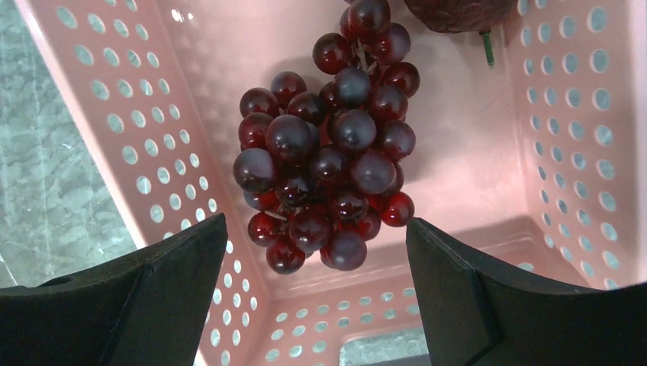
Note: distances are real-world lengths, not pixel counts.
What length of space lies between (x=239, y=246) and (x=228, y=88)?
0.335 ft

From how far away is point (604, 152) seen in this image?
5.28 inches

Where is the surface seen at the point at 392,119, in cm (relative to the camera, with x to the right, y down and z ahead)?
(3.1, -3.0, 16.2)

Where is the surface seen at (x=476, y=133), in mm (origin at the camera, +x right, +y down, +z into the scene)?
(90, -30, 202)

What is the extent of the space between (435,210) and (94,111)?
193 mm

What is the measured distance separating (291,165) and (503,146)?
136mm

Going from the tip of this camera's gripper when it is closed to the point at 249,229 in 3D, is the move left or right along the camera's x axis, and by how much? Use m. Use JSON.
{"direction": "left", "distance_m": 0.039}

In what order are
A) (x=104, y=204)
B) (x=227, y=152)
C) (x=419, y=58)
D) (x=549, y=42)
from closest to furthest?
(x=549, y=42) → (x=419, y=58) → (x=227, y=152) → (x=104, y=204)

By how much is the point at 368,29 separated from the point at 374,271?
0.156m

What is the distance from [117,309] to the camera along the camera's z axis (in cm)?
7.2

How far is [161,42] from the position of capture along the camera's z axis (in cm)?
19.0

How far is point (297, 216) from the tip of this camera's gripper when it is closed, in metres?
0.016

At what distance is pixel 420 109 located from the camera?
20.0 cm

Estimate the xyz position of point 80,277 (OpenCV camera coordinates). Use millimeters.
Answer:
(-59, 23, 78)

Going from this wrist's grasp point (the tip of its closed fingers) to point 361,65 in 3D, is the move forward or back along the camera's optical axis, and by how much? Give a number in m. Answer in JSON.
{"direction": "forward", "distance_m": 0.024}

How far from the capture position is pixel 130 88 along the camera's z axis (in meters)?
0.159

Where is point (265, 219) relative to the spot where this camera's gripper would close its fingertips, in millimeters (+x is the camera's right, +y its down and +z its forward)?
(-29, 2, 31)

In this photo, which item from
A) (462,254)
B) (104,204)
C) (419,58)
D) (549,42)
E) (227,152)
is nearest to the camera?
(462,254)

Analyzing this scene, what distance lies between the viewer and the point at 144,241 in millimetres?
146

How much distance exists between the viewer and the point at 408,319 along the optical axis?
0.630ft

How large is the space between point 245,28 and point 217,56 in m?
0.023

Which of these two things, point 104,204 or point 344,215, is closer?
point 344,215

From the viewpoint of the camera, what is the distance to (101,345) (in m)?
0.068

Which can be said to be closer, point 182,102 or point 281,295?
point 182,102

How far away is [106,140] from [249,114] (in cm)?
6.4

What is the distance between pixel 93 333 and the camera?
65mm
